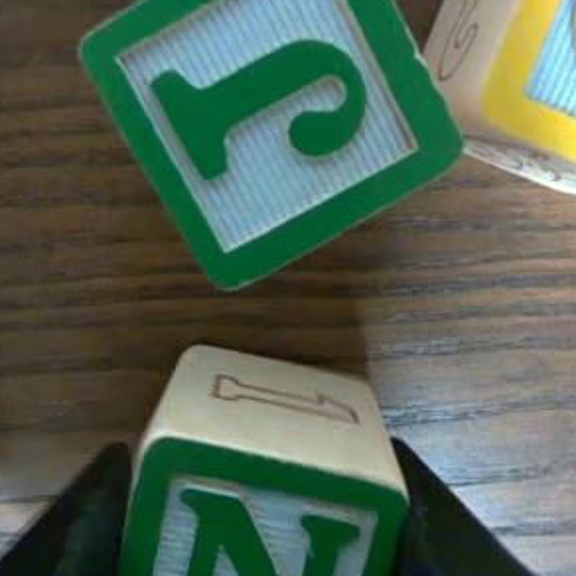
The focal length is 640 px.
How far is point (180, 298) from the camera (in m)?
0.099
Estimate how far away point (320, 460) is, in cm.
7.1
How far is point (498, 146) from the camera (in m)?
0.075
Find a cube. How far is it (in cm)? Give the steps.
Position in the image: (263, 75)
Edges: (144, 170), (401, 21)
Span in the image = √((401 − 144)² + (170 − 21)²) = 297 px
Physical span ≈ 3.0 cm
Distance = focal length × physical span ÷ span in the image = 640 × 3.0 ÷ 297 = 6.5 cm
